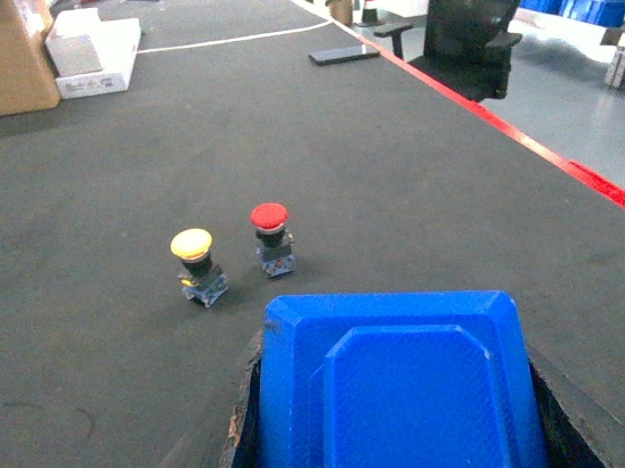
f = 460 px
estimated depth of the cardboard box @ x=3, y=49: 93.6 cm
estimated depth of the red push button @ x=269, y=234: 48.9 cm
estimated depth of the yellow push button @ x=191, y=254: 45.4 cm
